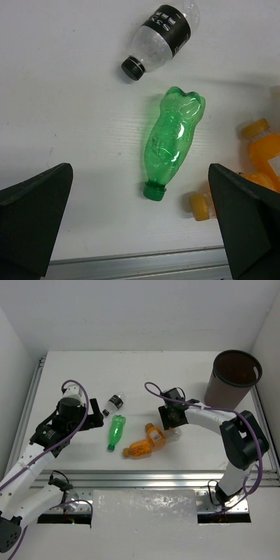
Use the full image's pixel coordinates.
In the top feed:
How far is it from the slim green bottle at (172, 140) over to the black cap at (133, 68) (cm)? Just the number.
11.0
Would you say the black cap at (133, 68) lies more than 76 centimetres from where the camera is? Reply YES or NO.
NO
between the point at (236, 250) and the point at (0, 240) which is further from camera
point at (236, 250)
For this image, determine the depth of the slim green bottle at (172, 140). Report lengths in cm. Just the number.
29.1
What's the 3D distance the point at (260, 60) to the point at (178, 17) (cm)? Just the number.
18.5
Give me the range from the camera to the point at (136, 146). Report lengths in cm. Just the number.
33.6
